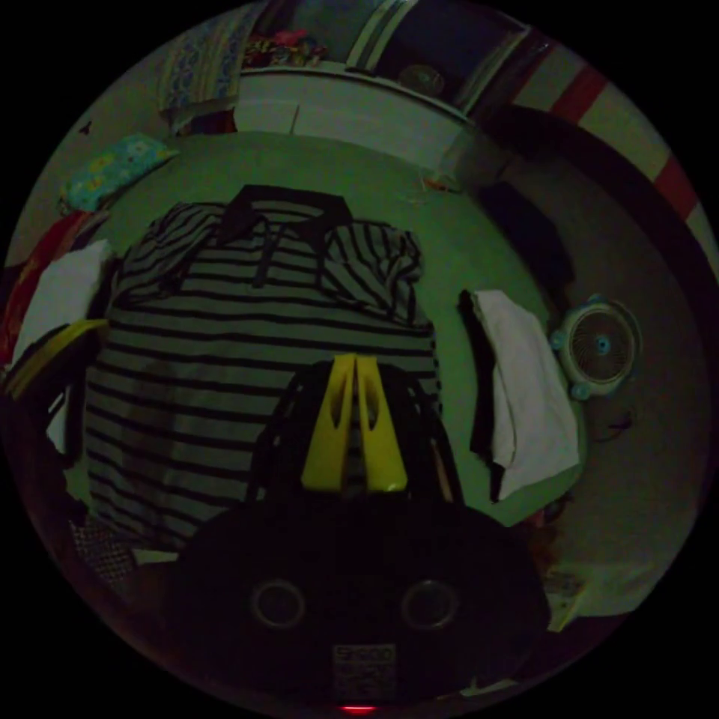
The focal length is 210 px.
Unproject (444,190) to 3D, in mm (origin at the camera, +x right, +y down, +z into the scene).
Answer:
(431, -904, 830)

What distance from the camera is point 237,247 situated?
1.042 ft

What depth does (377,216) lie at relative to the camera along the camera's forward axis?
1.651 feet

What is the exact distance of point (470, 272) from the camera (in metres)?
0.528

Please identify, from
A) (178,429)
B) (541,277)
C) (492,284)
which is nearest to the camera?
(178,429)

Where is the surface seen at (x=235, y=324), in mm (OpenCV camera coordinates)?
(-186, -59, 277)

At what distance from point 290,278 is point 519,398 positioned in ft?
1.438

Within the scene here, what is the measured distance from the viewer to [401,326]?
34.2 centimetres

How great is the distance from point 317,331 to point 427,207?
2.326 ft

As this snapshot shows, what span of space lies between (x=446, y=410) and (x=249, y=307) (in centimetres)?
36.2

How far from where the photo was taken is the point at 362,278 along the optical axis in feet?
1.067

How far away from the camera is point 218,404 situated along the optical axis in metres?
0.232

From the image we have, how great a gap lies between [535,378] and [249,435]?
18.33 inches

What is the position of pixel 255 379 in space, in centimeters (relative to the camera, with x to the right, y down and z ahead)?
(-14.1, 1.9, 25.8)

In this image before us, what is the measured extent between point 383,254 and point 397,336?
0.178 metres

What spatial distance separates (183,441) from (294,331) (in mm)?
218

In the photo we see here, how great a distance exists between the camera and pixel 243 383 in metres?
0.251

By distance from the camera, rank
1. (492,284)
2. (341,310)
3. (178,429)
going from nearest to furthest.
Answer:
(178,429) < (341,310) < (492,284)

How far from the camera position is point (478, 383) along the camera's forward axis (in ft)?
1.219

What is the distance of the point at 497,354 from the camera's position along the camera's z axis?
331 millimetres

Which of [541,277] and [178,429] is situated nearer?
[178,429]

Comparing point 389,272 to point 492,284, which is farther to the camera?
point 492,284

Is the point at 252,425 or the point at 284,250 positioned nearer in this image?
the point at 252,425
